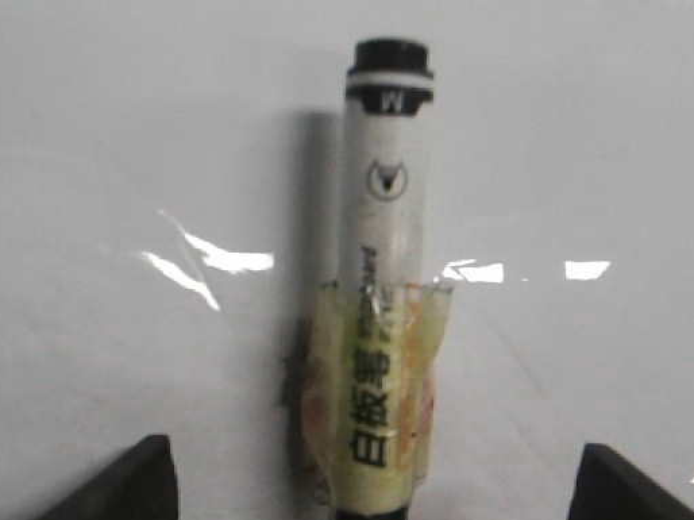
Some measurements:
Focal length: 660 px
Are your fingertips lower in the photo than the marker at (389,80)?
yes

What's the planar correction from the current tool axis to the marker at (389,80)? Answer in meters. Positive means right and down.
0.002, -0.067

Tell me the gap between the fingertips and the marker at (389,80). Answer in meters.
0.069

